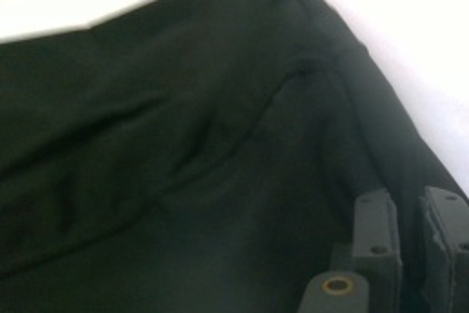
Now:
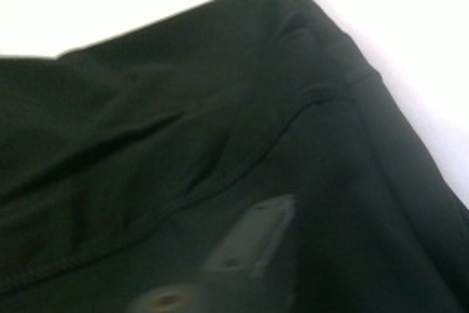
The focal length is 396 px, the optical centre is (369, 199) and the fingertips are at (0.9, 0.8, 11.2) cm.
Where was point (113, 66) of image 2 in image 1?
[107, 46]
